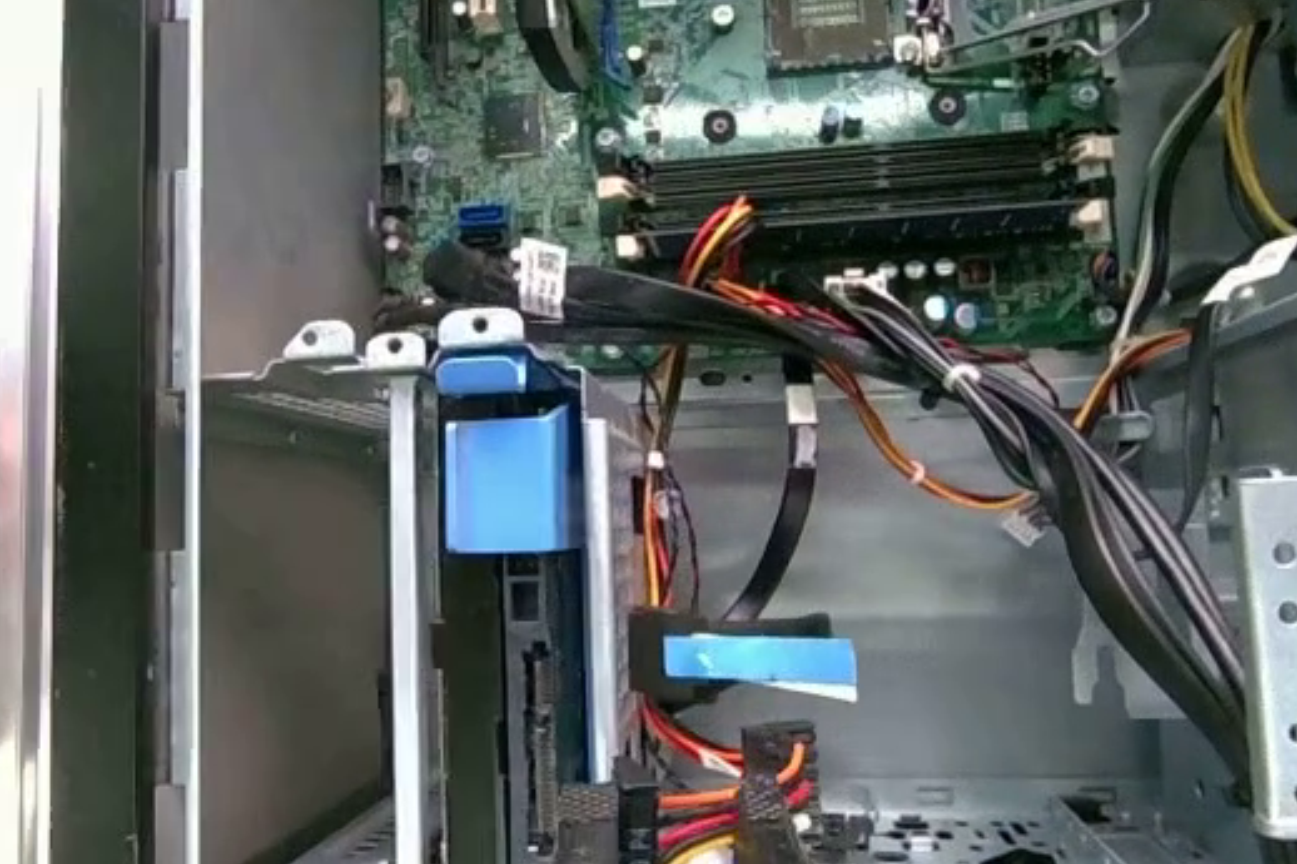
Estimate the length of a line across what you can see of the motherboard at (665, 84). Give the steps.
Real size: about 24.5 cm
Opposite edges: (385, 82), (1111, 88)
Size in pixels = sqrt((1111 - 385)^2 + (88 - 82)^2) = 726 px
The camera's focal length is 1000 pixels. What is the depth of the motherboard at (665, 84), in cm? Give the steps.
Distance from the camera = focal length * real size / size in pixels = 1000 * 24.5 / 726 = 33.7 cm
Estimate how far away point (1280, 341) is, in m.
0.216
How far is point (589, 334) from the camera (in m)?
0.274
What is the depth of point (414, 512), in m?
0.200
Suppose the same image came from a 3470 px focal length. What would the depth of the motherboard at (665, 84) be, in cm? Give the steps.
Distance from the camera = focal length * real size / size in pixels = 3470 * 24.5 / 726 = 117.1 cm
